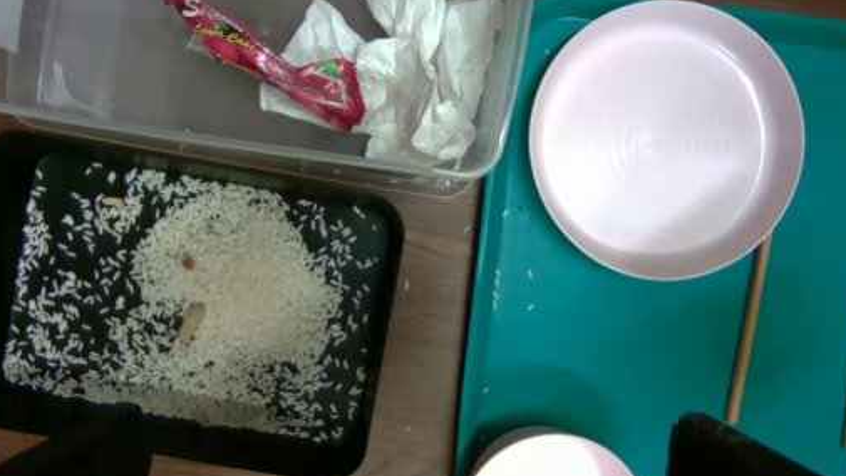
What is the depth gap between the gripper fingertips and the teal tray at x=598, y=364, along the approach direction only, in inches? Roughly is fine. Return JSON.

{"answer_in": 9}

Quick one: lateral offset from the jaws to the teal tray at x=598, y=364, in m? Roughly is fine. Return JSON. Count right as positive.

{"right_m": 0.13}

